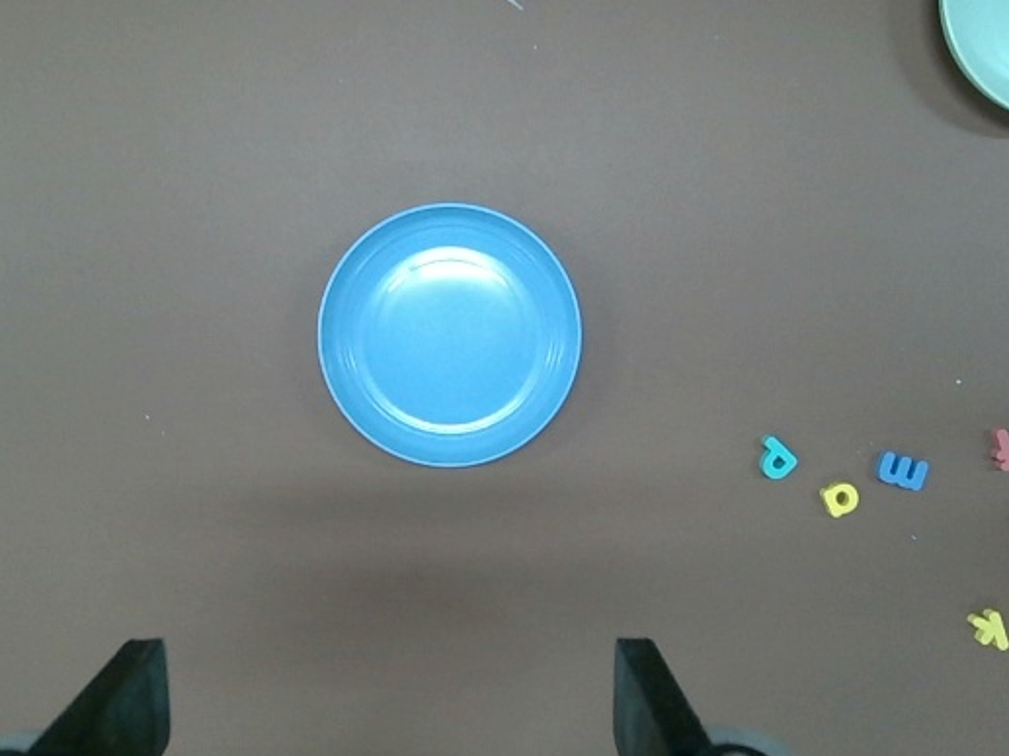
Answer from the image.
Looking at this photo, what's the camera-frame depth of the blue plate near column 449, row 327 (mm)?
It's roughly 583 mm from the lens.
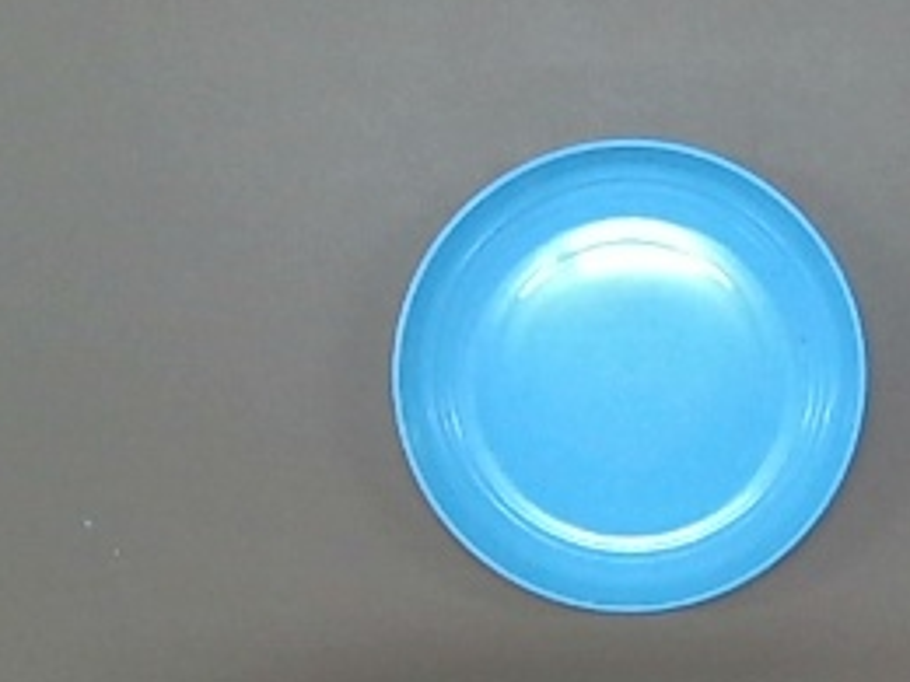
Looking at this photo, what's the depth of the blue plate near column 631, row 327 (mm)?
It's roughly 581 mm from the lens.
